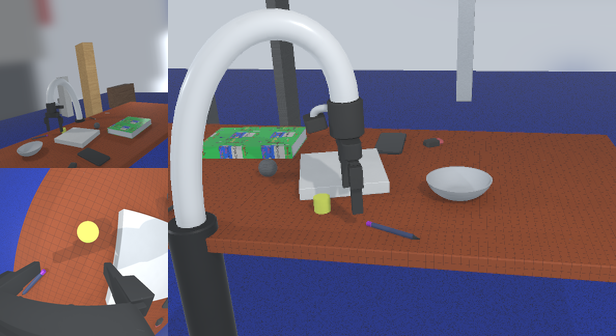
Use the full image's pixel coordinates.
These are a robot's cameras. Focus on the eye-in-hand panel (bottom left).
Tell me how far into the scene the spot at (121,184) sits, measured from the camera. Give it in m. No need to be exact. -> roughly 0.15 meters
Tell me how far into the scene the spot at (12,172) sits, measured from the camera. Give it in m. No need to be exact. -> roughly 0.61 meters
Tell me how far into the scene the pen near (34,281) sits, measured from the camera. Give it in m. No need to be exact. -> roughly 0.18 meters
Tell me how far into the scene the cap near (87,231) sits, measured from the camera. Give it in m. No need to be exact. -> roughly 0.14 meters
Tell me how far into the scene the plug near (159,322) sits, measured from the camera. Give it in m. No need to be exact. -> roughly 0.21 meters
Tell me how far into the scene the box near (149,252) sits, measured from the camera. Give it in m. No need to be exact. -> roughly 0.15 meters
